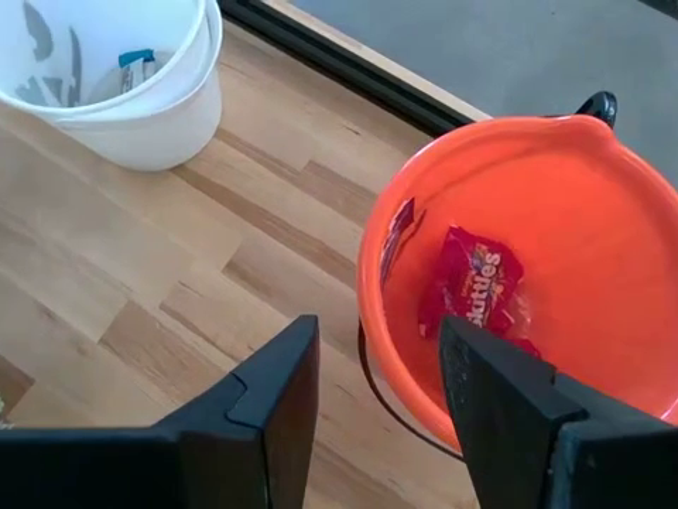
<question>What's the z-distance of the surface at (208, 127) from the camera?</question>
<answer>350 millimetres</answer>
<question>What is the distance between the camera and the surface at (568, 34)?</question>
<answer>1428 millimetres</answer>
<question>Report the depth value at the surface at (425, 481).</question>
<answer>311 millimetres</answer>
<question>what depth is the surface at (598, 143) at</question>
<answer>224 millimetres</answer>
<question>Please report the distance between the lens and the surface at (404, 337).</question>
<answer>323 millimetres</answer>
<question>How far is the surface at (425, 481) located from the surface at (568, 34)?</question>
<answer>1555 millimetres</answer>
